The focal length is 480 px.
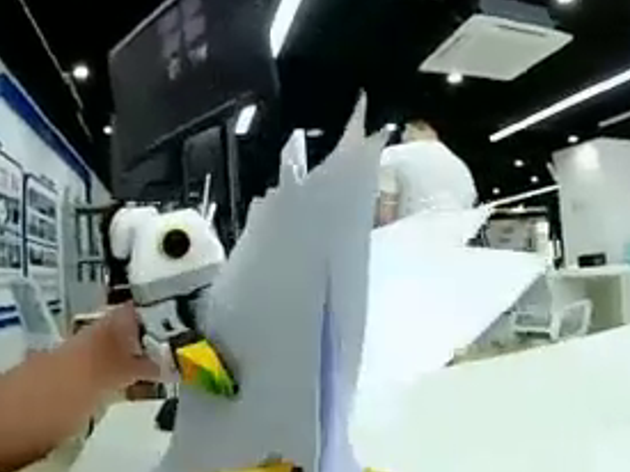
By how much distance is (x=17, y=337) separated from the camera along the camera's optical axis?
284.6cm

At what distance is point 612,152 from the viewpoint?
5.09 metres

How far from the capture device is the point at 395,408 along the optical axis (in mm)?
591

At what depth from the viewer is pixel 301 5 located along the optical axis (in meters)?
2.91

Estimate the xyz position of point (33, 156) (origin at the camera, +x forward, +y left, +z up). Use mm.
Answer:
(3491, 2343, 671)

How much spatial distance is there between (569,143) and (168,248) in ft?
19.76

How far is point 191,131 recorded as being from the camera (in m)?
1.02

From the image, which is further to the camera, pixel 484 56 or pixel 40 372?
pixel 484 56

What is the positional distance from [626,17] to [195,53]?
3841 mm

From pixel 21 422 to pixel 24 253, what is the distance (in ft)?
11.25

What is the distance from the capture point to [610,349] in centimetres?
75.0

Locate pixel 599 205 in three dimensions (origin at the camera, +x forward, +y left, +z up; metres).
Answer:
(5.033, -3.390, 0.382)

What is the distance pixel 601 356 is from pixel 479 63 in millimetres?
3342

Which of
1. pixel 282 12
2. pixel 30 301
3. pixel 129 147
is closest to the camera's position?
pixel 129 147

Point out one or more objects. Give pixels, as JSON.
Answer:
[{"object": "papers", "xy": [326, 308]}]

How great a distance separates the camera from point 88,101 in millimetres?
4460

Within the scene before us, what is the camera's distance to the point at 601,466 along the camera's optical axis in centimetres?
32.3

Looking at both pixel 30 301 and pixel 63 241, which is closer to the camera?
pixel 30 301
